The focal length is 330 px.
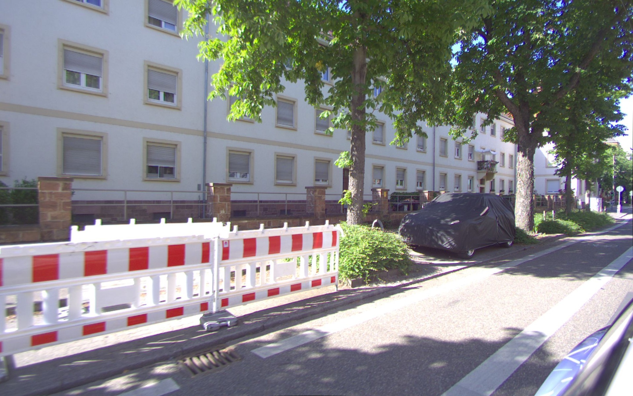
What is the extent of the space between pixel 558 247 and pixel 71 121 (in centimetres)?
1678

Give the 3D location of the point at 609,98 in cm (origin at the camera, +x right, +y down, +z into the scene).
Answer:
(1556, -482, 1716)

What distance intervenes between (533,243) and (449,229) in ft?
15.2

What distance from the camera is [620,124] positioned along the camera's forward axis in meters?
20.8

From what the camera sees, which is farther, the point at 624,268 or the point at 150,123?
the point at 150,123

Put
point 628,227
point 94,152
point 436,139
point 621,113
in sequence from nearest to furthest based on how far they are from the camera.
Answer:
1. point 94,152
2. point 628,227
3. point 621,113
4. point 436,139

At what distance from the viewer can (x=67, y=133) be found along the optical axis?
11.8 metres

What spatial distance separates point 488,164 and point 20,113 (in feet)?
121

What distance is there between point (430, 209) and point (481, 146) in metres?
28.3

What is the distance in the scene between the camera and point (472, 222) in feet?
27.2

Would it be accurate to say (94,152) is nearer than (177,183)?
Yes

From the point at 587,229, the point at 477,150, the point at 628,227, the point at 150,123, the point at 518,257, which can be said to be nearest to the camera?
the point at 518,257

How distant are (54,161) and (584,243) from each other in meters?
18.4

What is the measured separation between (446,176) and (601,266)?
22937 mm

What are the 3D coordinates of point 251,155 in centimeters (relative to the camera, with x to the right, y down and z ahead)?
(-304, -187, 1642)

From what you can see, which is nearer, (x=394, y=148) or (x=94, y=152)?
(x=94, y=152)

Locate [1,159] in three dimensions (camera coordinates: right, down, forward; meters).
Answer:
(-10.16, -1.09, 10.69)

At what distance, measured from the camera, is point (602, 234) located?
1340cm

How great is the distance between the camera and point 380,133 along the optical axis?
23.2 metres

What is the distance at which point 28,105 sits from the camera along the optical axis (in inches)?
431

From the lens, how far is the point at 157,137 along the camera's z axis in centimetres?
1356

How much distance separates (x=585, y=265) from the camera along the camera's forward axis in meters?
7.31

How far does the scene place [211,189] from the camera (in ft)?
29.5
